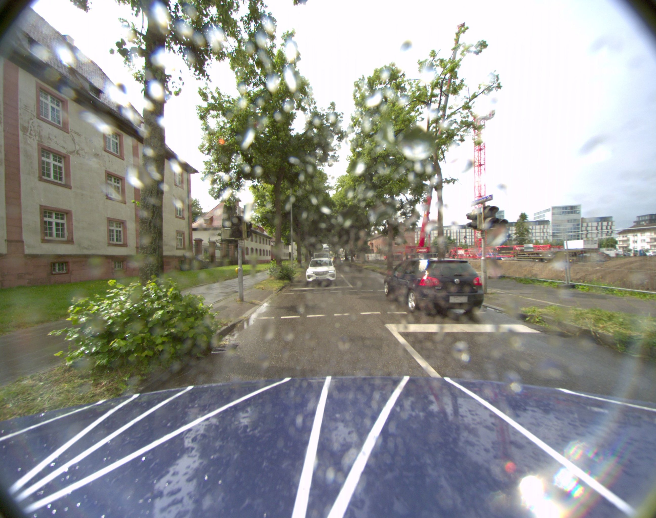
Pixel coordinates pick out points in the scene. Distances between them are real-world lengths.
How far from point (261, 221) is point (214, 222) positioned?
25403mm

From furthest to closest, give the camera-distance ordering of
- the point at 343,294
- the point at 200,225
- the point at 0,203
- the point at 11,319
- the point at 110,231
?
the point at 200,225 → the point at 110,231 → the point at 0,203 → the point at 343,294 → the point at 11,319

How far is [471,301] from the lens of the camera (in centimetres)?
468

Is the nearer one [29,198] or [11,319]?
[11,319]

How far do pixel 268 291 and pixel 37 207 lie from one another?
43.6ft

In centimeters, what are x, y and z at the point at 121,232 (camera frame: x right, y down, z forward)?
(-1572, -218, 1744)

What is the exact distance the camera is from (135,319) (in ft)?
10.7

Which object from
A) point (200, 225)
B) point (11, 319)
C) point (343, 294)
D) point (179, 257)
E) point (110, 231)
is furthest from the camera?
point (200, 225)

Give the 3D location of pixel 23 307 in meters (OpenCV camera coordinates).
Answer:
(-8.88, 1.32, 6.68)

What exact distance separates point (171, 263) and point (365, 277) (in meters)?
19.1

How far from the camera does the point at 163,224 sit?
21737mm

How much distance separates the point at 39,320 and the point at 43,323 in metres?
0.39

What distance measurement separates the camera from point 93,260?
15.1 meters

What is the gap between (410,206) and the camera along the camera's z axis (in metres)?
18.9

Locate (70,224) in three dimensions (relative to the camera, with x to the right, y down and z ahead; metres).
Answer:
(-15.48, -2.23, 13.77)

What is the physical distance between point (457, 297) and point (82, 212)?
827 inches

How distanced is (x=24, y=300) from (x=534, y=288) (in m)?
19.0

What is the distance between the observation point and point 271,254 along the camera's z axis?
65.8 m

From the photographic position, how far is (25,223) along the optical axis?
11.7 metres

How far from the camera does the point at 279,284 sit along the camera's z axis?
13.4 m

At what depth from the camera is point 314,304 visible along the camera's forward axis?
8.23 m

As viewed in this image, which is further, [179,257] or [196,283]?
[179,257]

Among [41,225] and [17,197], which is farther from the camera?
[41,225]
